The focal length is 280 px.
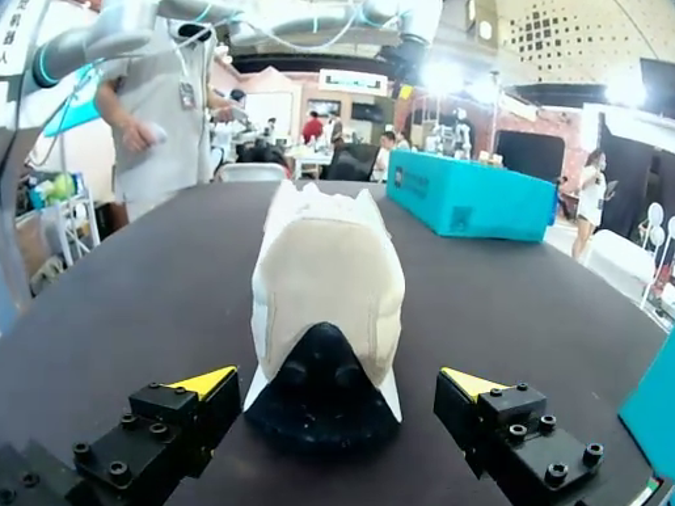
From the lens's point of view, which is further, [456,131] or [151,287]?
[456,131]

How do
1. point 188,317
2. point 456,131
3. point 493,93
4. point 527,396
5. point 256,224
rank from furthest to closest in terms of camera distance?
point 493,93
point 456,131
point 256,224
point 188,317
point 527,396

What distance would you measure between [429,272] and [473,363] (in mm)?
165

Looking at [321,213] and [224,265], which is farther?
[224,265]

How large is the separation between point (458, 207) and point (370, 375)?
0.42m

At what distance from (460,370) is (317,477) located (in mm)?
134

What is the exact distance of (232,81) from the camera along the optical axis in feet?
16.62

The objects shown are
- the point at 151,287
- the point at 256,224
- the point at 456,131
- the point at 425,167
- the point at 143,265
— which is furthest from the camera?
the point at 456,131

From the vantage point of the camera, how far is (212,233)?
0.43m

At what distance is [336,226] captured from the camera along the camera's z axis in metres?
0.11

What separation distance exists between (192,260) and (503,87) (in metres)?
6.86

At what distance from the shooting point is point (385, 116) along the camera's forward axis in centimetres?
573.7

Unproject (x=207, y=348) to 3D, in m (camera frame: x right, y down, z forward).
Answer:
(-0.104, 0.074, 0.194)

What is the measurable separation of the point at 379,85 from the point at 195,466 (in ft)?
22.76

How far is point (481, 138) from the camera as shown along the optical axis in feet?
16.66

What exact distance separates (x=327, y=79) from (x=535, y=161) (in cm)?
494.5

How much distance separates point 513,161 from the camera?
4.80 m

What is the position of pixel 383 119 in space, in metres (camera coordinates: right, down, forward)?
(1.039, -3.069, 5.766)

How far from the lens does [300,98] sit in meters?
5.70

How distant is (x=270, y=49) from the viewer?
201.77 inches

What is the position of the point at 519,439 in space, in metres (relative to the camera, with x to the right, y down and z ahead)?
(0.045, 0.045, 0.045)

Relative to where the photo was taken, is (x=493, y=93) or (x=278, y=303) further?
(x=493, y=93)

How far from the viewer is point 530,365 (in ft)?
0.60
